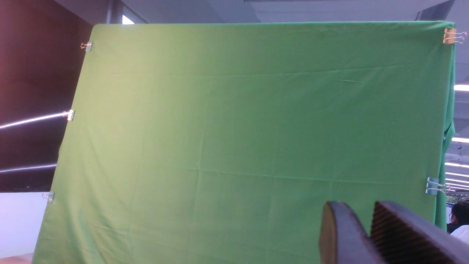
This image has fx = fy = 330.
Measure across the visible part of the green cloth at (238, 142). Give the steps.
True span ≈ 104.8 cm
Opposite edges: (62, 142), (450, 142)
Span in pixels = 450 - 62 = 388 px
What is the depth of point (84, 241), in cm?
94.0
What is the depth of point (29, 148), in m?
1.218
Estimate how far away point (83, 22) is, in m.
1.294
